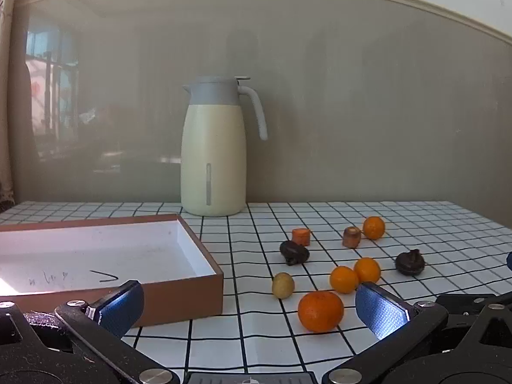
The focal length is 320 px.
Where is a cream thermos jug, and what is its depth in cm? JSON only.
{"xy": [213, 140], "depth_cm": 58.9}
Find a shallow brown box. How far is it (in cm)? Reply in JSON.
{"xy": [38, 267], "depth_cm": 35.9}
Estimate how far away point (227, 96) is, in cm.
58.5
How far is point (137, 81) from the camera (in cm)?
67.6
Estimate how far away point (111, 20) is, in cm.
62.9
